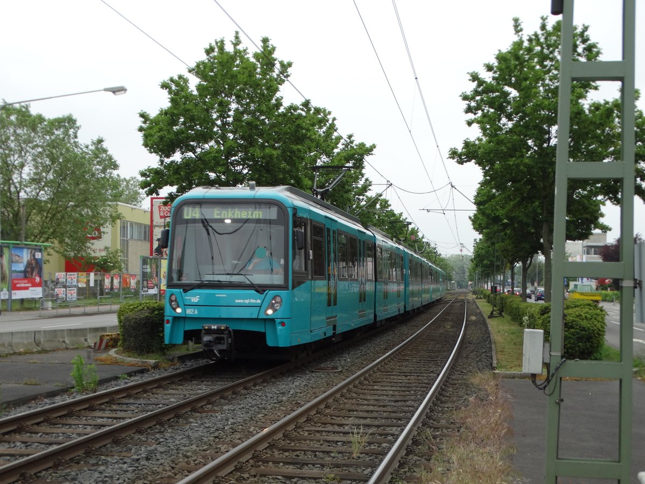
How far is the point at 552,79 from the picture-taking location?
19641 millimetres

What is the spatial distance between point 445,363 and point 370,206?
38838 millimetres

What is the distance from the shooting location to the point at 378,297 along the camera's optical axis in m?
22.3

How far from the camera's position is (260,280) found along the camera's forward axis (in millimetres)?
11883

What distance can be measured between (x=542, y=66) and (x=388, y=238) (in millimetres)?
9101

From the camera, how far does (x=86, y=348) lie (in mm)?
16938

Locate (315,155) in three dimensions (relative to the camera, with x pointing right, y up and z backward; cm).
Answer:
(-39, 462, -3703)

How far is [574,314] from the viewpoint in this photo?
14.3 m

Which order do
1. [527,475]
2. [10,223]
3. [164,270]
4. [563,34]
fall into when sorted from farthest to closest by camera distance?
[10,223]
[164,270]
[527,475]
[563,34]

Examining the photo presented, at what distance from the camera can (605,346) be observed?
720 inches

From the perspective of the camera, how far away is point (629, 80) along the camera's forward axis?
4602mm

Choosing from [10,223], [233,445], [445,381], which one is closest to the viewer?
[233,445]

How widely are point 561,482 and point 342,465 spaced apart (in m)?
1.98

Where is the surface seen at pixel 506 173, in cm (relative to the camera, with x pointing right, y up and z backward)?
(535, 200, -2012)

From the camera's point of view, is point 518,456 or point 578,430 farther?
point 578,430

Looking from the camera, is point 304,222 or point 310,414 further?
point 304,222

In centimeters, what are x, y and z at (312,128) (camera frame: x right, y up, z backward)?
(-34, 389, -2362)

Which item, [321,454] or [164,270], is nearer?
[321,454]

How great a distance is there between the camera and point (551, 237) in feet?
76.3

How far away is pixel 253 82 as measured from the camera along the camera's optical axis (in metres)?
22.0

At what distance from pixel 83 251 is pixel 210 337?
42.5 m

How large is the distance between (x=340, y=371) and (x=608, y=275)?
9.39 metres

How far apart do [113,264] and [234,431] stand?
55336mm
